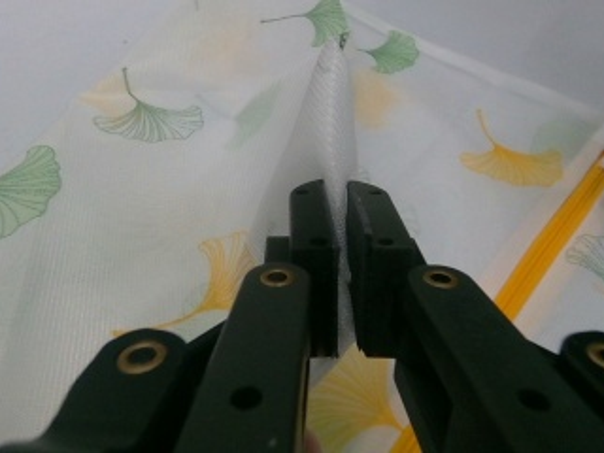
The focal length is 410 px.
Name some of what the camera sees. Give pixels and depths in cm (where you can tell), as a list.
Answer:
- zipper (559,242): 18.0 cm
- mesh (333,114)

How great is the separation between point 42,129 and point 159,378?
226 millimetres

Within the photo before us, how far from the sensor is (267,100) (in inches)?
9.43

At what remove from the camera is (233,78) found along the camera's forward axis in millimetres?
254

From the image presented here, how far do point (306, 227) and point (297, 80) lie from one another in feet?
0.604

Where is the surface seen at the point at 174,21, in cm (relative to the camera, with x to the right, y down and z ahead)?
(-9.2, -14.8, 29.7)

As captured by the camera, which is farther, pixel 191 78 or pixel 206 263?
pixel 191 78

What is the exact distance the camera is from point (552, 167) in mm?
206

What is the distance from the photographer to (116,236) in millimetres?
186

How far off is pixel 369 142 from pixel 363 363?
11.7cm

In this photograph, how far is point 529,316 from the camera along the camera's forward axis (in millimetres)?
160

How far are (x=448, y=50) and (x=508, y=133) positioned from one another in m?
0.086

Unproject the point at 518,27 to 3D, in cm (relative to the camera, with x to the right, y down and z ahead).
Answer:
(15.7, -14.5, 29.3)

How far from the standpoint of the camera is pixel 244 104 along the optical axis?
239 millimetres

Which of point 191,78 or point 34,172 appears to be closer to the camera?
point 34,172

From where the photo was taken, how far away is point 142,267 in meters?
0.177

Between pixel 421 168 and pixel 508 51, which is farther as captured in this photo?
pixel 508 51

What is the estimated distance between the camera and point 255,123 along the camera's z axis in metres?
0.228
